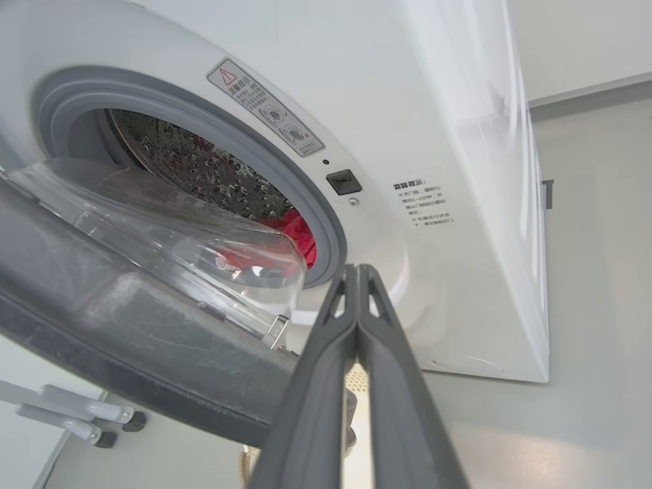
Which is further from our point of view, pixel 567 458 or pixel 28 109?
pixel 567 458

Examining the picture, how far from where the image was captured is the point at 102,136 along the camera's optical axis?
0.344 meters

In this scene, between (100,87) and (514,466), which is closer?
(100,87)

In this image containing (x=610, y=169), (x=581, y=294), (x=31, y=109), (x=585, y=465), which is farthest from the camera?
(x=610, y=169)

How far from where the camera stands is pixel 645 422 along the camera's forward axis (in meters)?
0.383

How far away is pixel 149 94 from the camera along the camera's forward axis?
0.212 meters

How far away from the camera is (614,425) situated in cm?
39.6

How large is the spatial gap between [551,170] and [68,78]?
0.805m

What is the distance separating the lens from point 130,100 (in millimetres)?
221

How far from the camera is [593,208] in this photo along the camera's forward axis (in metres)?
0.591

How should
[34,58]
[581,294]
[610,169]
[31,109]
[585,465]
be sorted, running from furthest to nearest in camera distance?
[610,169], [581,294], [585,465], [31,109], [34,58]

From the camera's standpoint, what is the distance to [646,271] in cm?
48.6

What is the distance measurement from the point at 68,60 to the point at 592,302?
676 mm

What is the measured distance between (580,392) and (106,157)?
2.165 feet

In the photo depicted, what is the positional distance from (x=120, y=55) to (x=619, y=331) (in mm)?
649

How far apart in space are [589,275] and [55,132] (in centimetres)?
71.7

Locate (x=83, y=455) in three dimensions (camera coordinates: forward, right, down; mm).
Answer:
(801, -580, 505)

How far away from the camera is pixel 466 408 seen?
1.560 feet

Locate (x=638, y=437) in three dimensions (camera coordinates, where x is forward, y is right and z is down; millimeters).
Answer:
(378, 385, 239)

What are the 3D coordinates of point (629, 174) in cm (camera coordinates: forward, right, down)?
(59.8, 58.3, -13.4)

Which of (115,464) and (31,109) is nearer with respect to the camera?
(31,109)

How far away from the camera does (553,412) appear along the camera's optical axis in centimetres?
43.6

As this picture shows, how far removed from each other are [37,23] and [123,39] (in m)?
0.062
